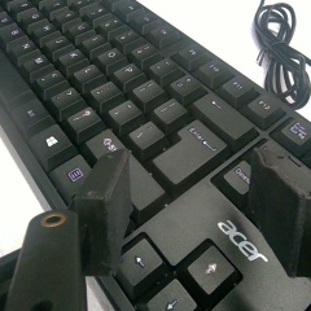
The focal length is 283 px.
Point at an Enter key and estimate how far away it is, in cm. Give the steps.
Location: (195, 152)
Edge pixels: (159, 180), (215, 134)
Size in the image = √((215 - 159)² + (180 - 134)²) = 72 px
Actual size ≈ 3.5 cm
Distance = focal length × actual size / size in the image = 283 × 3.5 / 72 = 13.8 cm
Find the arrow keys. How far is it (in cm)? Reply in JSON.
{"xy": [209, 271], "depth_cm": 10.4}
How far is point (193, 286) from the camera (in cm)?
10.3
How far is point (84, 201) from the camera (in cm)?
7.0
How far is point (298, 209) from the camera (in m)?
0.07
